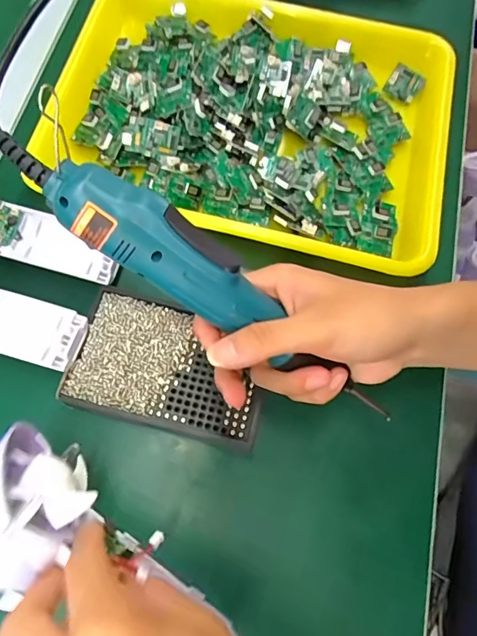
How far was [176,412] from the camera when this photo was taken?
0.32m

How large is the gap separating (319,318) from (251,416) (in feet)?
0.35

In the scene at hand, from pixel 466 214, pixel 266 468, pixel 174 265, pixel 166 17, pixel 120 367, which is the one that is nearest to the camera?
pixel 174 265

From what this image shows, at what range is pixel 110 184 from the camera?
22.5 centimetres

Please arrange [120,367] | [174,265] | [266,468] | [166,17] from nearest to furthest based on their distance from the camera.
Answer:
[174,265]
[120,367]
[266,468]
[166,17]

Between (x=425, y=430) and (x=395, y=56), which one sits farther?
(x=395, y=56)

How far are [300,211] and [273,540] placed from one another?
0.25m

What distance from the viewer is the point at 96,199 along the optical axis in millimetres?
220

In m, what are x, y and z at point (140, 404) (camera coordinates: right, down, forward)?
(-0.069, 0.060, 0.315)

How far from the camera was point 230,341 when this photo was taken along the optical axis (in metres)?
0.25

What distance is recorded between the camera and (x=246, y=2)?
0.42 m

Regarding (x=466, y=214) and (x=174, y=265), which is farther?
(x=466, y=214)

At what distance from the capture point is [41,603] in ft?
0.63

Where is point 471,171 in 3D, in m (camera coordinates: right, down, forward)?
(0.434, -0.275, 0.881)

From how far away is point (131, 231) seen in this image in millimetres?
228

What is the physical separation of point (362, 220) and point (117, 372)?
23.1 centimetres

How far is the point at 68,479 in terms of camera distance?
9.26 inches

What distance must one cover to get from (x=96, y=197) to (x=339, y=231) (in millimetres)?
219

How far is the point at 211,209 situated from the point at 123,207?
0.16m

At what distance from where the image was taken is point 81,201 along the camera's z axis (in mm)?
221

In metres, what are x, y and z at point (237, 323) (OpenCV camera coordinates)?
(-0.001, 0.003, 0.258)
